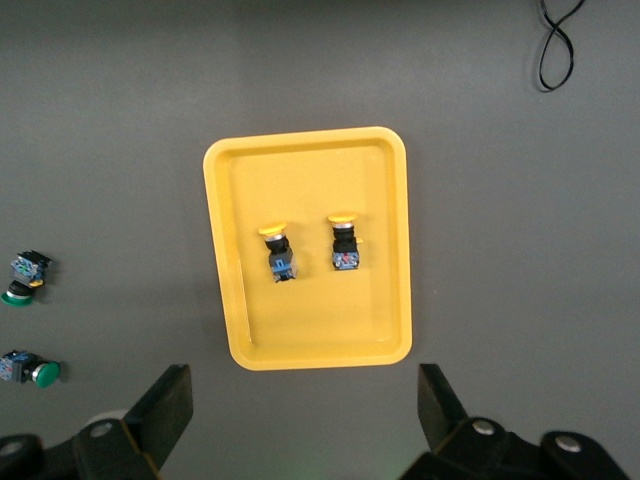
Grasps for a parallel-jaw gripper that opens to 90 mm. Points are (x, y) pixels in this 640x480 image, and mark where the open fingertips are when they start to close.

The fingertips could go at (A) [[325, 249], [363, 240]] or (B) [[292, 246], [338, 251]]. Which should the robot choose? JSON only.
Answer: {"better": "A", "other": "finger_hits_object"}

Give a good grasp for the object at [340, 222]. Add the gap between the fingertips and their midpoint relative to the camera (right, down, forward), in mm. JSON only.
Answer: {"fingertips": [[325, 241], [364, 239]], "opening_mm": 53, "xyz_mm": [31, -2, 544]}

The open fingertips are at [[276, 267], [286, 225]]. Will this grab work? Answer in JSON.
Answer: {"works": false, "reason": "too_narrow"}

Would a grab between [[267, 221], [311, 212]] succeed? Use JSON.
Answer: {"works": false, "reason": "finger_hits_object"}

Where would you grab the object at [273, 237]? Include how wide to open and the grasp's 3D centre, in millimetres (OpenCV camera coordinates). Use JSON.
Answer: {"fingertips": [[264, 253], [299, 246]], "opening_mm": 51, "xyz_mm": [-58, 12, 550]}

